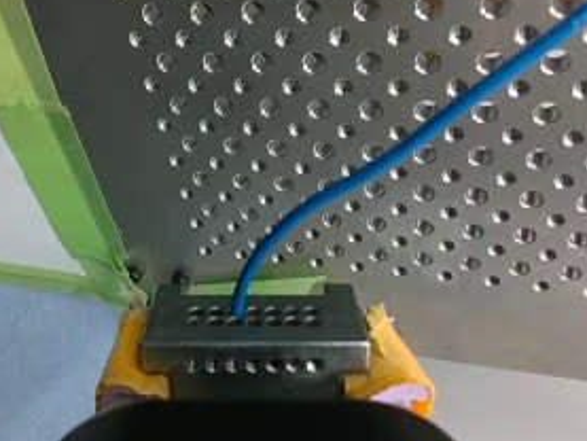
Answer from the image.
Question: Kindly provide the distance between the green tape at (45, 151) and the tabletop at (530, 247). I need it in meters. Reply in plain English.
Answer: A string stretched from the green tape at (45, 151) to the tabletop at (530, 247) would measure 0.232m.

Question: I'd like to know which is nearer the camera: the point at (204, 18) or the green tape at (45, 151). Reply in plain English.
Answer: Out of the point at (204, 18) and the green tape at (45, 151), closest to the camera is the point at (204, 18).

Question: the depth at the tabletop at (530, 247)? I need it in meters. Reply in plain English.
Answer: The distance from the camera to the tabletop at (530, 247) is 0.281m.

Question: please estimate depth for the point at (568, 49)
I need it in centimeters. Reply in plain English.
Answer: Measured from the camera, the point at (568, 49) is 21.7cm away.

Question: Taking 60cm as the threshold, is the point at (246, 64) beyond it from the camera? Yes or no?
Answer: no

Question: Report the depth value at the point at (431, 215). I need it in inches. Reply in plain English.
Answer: The camera is separated from the point at (431, 215) by 11.1in.

